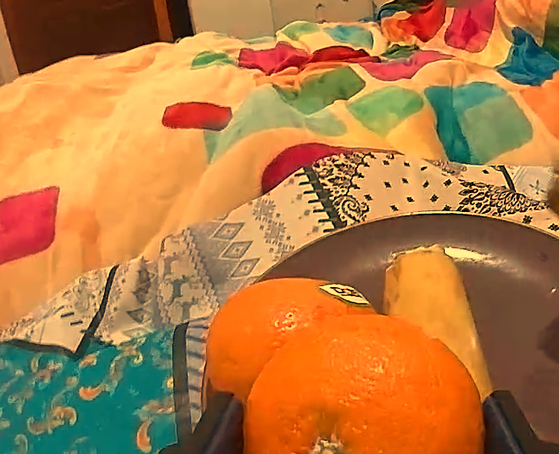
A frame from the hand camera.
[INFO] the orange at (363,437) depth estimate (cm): 9.0
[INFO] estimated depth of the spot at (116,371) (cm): 22.5
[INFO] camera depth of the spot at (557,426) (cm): 14.7
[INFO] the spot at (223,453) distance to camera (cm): 9.6
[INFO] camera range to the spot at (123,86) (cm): 71.5
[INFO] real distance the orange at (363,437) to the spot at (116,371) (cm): 17.2
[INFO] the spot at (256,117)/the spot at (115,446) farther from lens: spot at (256,117)
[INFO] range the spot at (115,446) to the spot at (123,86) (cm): 64.3
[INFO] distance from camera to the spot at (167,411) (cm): 20.3
